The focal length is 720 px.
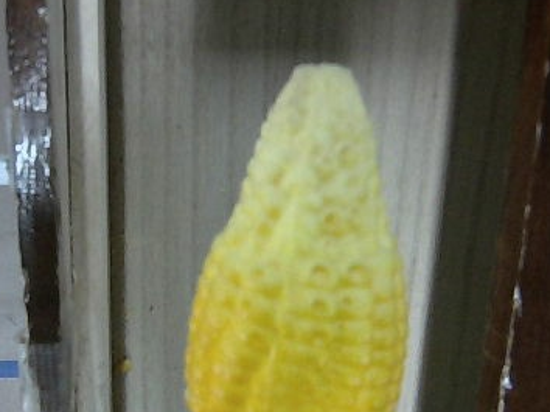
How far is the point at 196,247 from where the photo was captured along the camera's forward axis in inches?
8.76

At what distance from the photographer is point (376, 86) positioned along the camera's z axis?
0.732 feet

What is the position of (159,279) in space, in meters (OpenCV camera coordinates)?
(-0.036, 0.023, 0.222)

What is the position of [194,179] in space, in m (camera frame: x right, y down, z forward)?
(-0.024, -0.008, 0.217)

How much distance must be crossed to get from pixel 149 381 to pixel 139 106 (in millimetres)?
89

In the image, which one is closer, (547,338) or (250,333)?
(250,333)

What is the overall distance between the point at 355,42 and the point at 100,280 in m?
0.103

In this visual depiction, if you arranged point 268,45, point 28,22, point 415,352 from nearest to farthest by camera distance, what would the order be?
point 28,22
point 268,45
point 415,352

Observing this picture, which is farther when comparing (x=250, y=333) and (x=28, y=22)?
(x=28, y=22)

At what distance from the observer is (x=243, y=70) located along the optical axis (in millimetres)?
213

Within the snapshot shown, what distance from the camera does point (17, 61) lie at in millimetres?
160

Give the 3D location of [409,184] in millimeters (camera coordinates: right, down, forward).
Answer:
(43, -7, 233)

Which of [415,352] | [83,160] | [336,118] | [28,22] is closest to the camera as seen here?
[336,118]

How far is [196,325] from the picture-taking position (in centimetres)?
14.0

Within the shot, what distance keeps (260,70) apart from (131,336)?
3.60 inches

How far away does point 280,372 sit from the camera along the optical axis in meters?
0.129

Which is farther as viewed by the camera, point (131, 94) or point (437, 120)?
point (437, 120)

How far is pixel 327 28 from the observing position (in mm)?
215

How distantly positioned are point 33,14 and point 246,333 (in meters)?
0.086

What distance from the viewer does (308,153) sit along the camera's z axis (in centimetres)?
12.9

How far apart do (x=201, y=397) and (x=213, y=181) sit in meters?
0.093

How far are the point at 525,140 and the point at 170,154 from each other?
9.8cm

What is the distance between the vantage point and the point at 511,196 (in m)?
0.194
